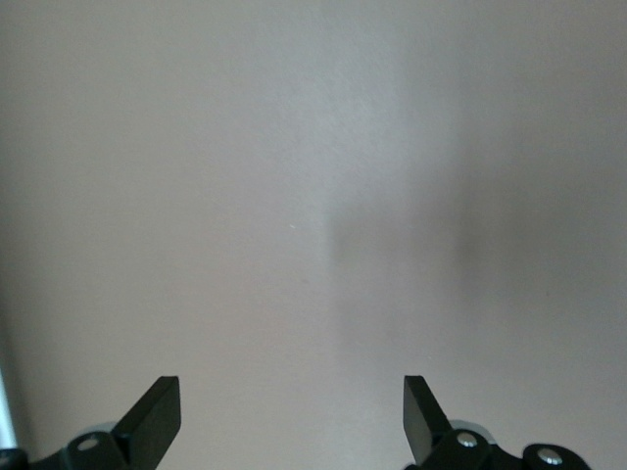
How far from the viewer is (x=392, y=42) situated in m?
0.265

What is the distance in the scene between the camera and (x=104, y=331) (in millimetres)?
378

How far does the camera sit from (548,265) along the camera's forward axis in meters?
0.270

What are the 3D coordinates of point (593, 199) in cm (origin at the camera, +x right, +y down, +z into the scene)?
(18.8, -2.7, 25.5)

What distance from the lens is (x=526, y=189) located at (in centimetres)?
26.4

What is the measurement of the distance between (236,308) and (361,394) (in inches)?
5.18

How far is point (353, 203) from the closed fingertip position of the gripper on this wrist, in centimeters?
16.3

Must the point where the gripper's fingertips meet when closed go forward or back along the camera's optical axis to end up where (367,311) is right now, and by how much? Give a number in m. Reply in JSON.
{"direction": "forward", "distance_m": 0.145}

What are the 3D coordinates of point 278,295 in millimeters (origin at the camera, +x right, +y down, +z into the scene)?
(-32, 48, 325)

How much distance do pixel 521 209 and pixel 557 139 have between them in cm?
5.1

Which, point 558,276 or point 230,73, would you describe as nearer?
point 558,276

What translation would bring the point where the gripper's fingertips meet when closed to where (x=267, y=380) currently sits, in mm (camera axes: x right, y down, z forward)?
(-34, 66, 180)

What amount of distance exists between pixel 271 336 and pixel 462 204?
0.192 m

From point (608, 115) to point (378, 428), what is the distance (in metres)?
0.292

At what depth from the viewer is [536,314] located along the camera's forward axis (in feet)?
0.914

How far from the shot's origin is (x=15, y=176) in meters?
0.365

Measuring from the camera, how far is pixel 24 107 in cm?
34.7

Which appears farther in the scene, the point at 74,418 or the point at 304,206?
the point at 74,418

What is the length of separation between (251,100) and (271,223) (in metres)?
0.099

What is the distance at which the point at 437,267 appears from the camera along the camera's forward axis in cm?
28.9

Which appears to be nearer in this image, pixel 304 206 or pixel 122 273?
pixel 304 206

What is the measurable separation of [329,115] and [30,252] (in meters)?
0.330

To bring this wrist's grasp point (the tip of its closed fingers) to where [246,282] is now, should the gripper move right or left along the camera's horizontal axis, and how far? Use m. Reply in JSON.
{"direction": "left", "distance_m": 0.050}

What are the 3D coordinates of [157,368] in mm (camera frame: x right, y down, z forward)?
(-157, 127, 371)

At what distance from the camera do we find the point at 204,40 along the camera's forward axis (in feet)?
0.971

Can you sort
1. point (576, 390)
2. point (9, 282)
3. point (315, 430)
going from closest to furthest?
point (576, 390) < point (315, 430) < point (9, 282)

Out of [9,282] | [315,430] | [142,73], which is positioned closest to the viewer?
[142,73]
